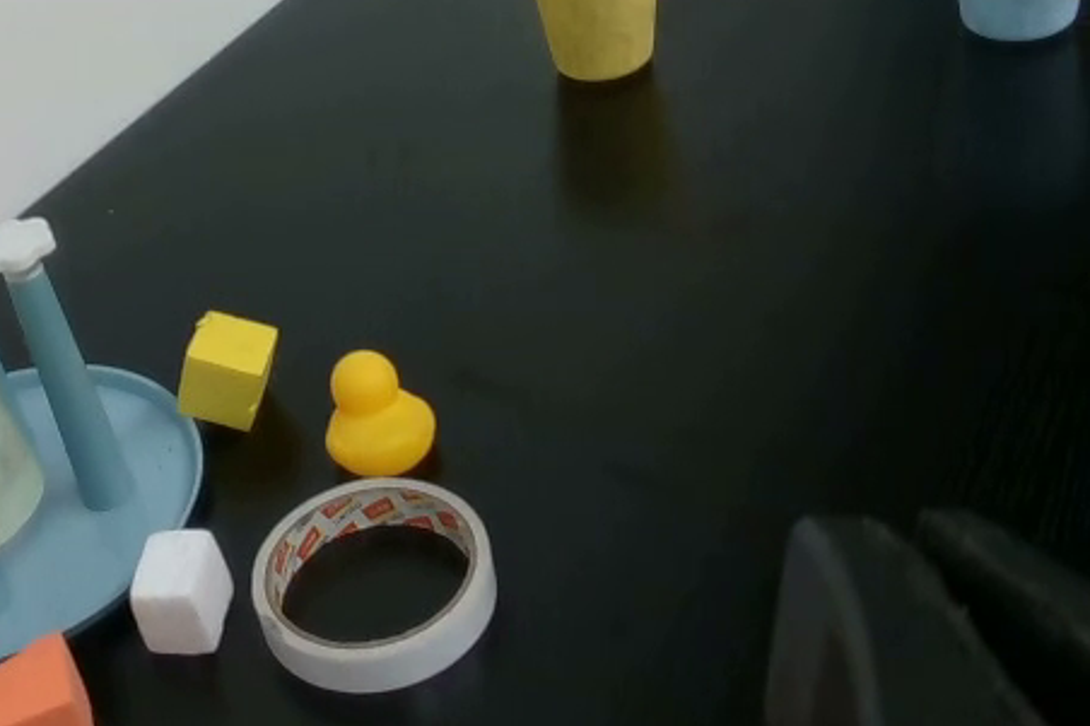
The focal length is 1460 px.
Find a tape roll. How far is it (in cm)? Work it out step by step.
Pixel: (377, 666)
Edge pixels: (258, 614), (490, 556)
Apparent size = sqrt((490 - 258)**2 + (614 - 556)**2) = 239 px
True size ~ 8.6 cm
Depth = focal length * true size / apparent size = 1460 * 8.6 / 239 = 52.5 cm
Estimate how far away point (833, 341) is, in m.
0.632
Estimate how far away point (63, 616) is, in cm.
57.7
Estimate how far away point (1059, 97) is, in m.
0.769
